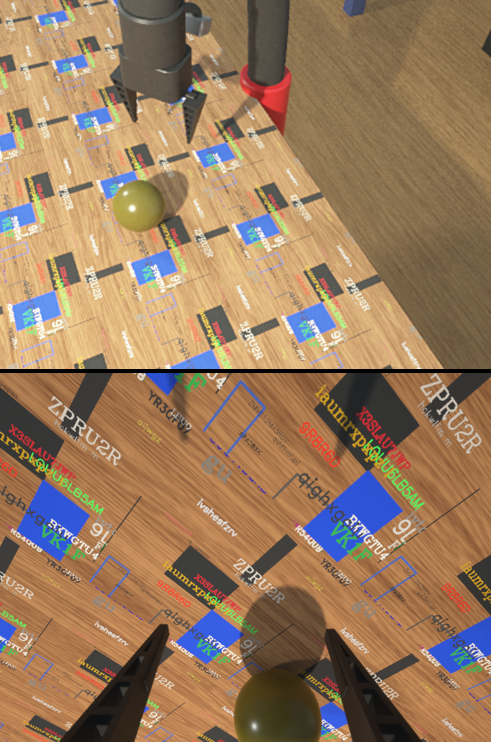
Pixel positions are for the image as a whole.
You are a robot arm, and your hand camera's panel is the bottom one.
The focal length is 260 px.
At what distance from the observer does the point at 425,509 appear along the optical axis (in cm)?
16.5

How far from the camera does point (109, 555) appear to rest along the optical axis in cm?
19.9

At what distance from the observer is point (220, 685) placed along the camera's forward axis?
9.98 inches

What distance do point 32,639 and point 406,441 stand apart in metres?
0.344

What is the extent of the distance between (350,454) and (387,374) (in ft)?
0.134

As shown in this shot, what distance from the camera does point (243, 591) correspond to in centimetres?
20.4

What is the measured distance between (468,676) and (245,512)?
23.8cm

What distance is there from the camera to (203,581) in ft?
0.663

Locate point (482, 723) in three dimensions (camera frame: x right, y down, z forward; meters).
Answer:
(0.226, 0.157, 0.246)

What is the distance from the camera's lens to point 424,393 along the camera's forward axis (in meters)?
0.139

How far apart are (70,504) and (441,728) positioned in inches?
15.16

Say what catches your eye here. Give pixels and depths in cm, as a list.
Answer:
- ball (277, 709): 18.4 cm

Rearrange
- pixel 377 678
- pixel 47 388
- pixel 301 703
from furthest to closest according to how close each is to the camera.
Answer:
pixel 377 678 → pixel 301 703 → pixel 47 388

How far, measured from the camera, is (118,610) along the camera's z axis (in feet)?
0.731

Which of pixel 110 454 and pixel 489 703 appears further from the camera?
pixel 489 703

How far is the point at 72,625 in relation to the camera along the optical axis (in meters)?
0.235

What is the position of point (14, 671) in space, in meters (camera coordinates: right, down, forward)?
(-0.242, 0.119, 0.271)

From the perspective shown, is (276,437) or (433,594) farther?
(433,594)
